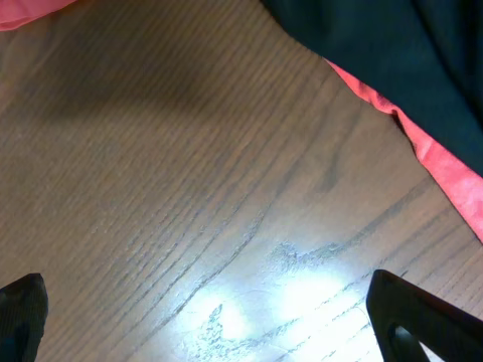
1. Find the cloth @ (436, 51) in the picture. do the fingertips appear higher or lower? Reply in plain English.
In the picture, the fingertips appear lower than the cloth @ (436, 51).
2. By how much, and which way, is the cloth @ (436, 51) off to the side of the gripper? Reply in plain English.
The TCP must translate sideways to align with the cloth @ (436, 51), by 12.9cm right.
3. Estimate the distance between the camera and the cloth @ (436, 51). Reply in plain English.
From the look of it, the cloth @ (436, 51) is 18.0cm from the camera.
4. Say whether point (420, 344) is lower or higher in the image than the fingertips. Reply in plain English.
In the image, point (420, 344) appears lower than the fingertips.
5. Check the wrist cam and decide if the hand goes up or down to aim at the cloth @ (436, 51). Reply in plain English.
To line up on the cloth @ (436, 51), the camera view shows the gripper should go up.
